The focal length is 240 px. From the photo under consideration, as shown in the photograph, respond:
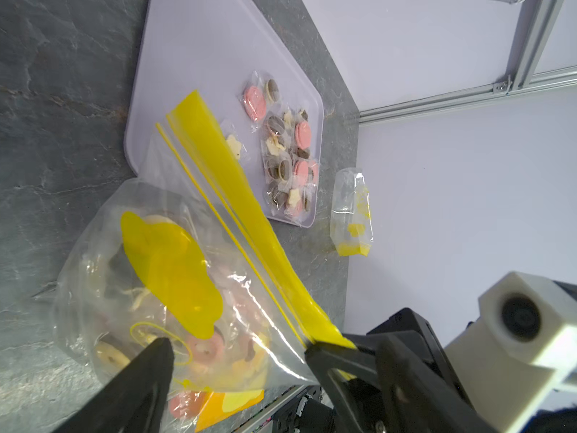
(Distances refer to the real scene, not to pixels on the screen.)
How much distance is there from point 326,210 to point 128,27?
491 millimetres

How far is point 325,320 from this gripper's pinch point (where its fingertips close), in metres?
0.046

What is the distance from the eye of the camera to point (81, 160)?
0.180 metres

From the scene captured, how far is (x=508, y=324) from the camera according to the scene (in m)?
0.128

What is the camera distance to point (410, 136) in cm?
81.0

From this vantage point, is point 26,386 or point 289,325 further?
point 26,386

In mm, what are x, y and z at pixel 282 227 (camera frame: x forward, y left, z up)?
(442, 12, -19)

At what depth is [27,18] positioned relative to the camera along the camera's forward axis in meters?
0.151

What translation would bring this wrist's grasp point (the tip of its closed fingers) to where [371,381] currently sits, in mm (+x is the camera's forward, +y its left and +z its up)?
(36, -50, -31)

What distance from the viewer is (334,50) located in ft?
2.017

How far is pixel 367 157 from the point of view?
0.853m

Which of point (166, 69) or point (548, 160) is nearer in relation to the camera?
point (166, 69)

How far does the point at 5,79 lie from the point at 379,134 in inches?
34.65

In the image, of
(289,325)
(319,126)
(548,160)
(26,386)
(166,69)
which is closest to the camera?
(289,325)

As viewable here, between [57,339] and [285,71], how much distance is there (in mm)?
449

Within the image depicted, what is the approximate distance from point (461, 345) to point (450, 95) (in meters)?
0.804

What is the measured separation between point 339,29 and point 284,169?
1.283 ft

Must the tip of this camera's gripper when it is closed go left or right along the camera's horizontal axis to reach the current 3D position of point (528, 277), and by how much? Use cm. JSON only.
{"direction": "right", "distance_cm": 12.0}

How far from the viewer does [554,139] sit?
65.0 centimetres

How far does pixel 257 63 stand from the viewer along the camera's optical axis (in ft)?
1.185

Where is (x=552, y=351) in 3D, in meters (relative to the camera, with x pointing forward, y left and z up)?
(0.112, -0.110, -0.053)

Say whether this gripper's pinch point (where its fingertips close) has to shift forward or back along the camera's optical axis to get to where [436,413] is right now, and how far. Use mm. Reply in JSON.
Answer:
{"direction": "back", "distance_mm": 28}

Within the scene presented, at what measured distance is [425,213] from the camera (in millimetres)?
749

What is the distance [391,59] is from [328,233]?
448mm

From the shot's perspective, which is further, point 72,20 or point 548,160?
point 548,160

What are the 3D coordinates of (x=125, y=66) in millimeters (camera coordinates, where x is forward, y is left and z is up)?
(205, 147, 126)

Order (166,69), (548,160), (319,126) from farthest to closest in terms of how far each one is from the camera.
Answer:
(548,160) → (319,126) → (166,69)
